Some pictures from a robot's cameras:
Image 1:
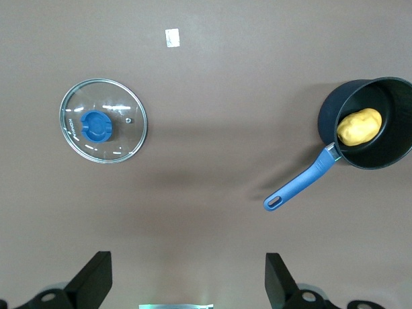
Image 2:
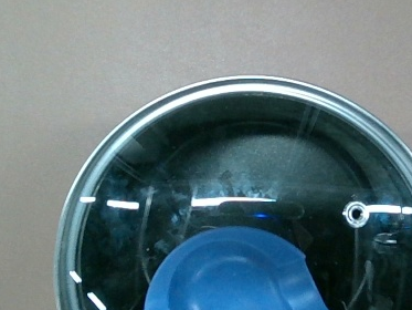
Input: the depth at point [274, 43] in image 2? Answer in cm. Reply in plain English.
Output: Depth: 27 cm.
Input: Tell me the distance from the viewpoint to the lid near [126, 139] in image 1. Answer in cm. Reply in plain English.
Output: 53 cm, roughly.
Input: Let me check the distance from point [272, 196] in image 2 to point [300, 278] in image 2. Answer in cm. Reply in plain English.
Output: Straight line: 7 cm.
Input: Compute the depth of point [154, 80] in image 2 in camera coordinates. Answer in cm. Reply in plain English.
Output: Around 28 cm.
